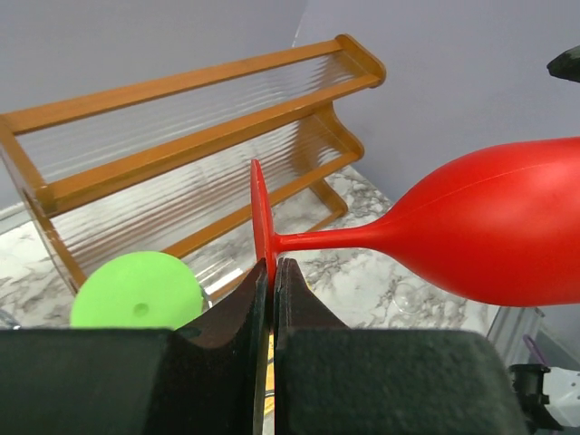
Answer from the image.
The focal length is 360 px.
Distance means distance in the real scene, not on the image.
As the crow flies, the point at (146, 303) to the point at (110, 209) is forty-five centimetres.
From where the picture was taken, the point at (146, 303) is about twenty-two centimetres away.
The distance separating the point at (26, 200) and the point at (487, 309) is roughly eighty-two centimetres.
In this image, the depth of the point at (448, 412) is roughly three centimetres.
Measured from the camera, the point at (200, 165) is seventy-two centimetres away.
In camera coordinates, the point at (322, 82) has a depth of sixty centimetres.
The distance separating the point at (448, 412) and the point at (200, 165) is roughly seventy-three centimetres.
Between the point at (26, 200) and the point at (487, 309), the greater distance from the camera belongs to the point at (487, 309).
